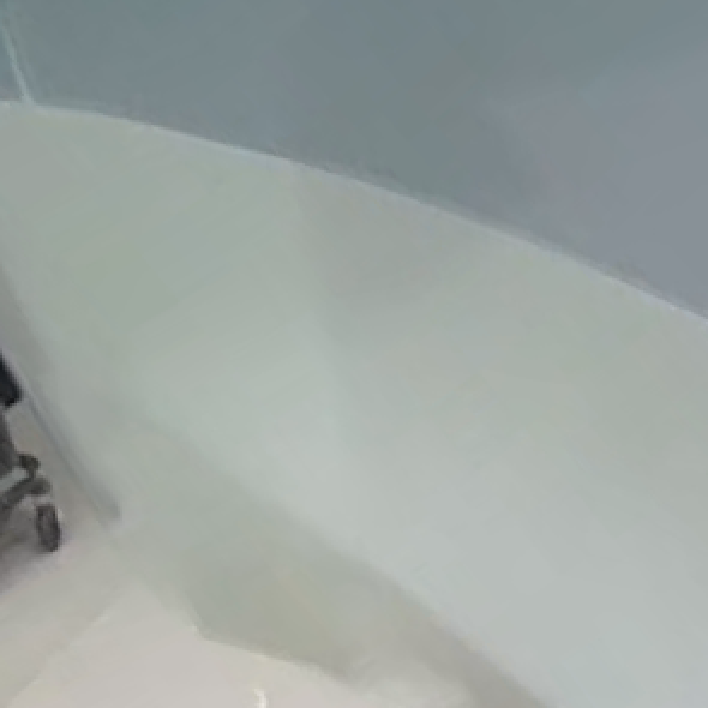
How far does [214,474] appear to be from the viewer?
1.04 meters

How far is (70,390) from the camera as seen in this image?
101.8 centimetres

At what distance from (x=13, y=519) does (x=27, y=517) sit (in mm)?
27

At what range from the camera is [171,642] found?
4.817 feet

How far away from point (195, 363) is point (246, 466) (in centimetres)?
10.4

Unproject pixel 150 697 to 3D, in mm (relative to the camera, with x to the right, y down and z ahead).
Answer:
(-226, 379, 1471)

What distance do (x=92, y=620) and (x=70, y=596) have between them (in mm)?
68

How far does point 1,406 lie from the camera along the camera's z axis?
1.84 metres

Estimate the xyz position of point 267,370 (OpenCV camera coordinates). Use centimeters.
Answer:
(-6.2, 1.2, 96.6)

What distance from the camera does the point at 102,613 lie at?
63.70 inches

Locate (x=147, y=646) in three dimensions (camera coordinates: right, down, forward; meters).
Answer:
(-0.232, 0.329, 1.498)

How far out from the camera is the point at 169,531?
3.642 feet

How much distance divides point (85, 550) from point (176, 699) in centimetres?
33.8

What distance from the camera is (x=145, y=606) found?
1546mm

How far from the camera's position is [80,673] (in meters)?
1.57

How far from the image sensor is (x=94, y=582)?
5.457 feet
